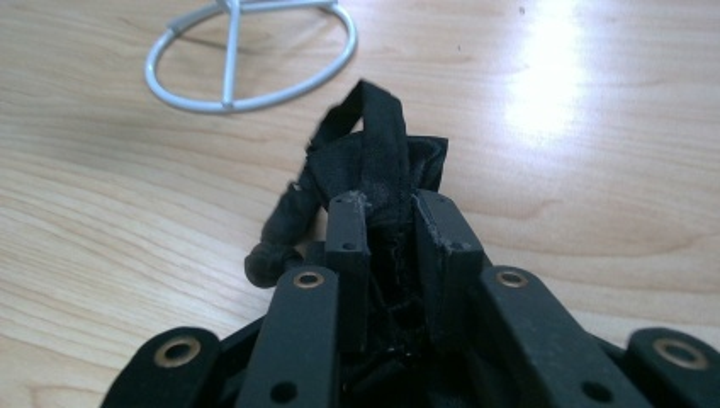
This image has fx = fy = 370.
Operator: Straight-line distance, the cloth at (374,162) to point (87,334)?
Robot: 12.1cm
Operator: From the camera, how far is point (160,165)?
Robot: 18.2cm
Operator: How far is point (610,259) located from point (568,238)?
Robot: 1.5cm
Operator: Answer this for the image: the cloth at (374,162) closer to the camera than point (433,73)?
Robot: Yep
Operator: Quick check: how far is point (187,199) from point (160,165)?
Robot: 3.1cm
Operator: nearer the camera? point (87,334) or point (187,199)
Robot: Point (87,334)
